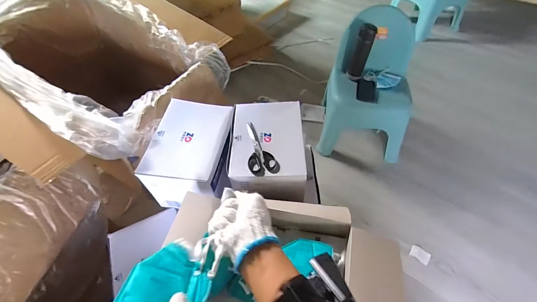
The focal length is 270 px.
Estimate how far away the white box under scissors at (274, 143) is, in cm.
74.7
